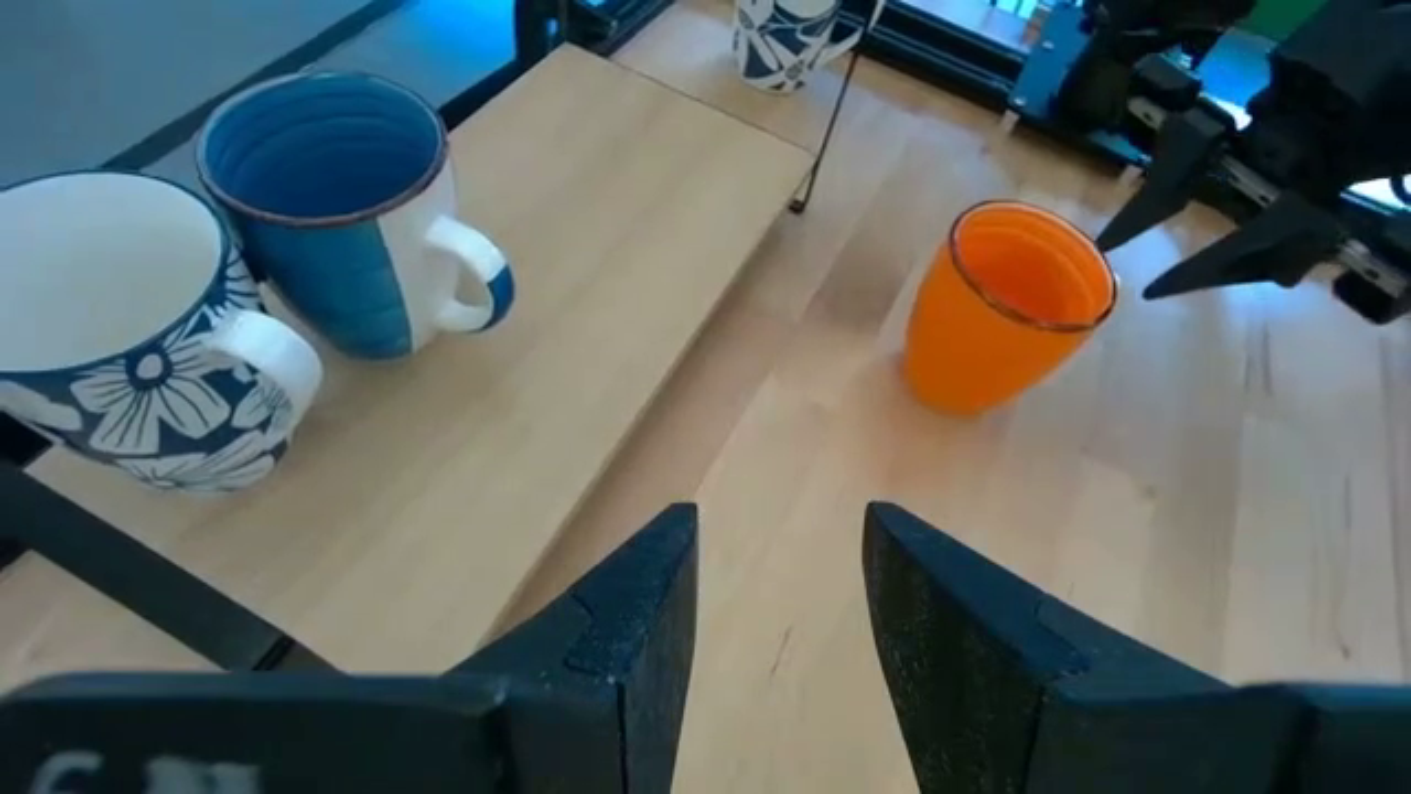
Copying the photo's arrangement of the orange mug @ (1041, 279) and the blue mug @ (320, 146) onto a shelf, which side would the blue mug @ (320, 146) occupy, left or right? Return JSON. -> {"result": "left"}
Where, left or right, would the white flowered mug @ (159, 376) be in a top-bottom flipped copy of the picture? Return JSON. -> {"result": "left"}
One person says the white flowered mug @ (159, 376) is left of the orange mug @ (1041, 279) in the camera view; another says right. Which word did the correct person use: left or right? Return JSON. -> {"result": "left"}
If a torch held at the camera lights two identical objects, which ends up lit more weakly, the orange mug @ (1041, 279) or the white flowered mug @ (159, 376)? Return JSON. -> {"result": "the orange mug"}
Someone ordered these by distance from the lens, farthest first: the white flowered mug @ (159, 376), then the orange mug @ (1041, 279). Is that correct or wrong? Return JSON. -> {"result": "wrong"}
